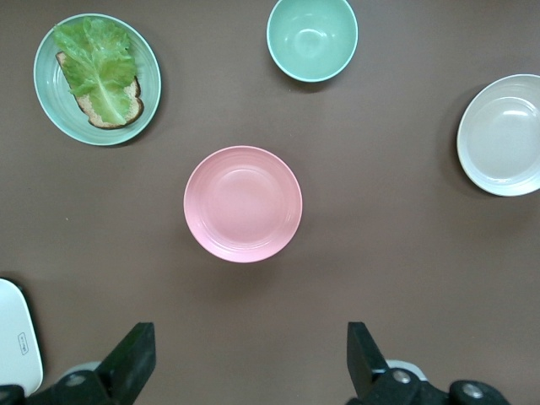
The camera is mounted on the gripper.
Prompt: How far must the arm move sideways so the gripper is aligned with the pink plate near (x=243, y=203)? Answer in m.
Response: About 0.041 metres left, I think.

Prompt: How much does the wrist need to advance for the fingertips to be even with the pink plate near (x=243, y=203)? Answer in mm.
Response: That'd be 405 millimetres.

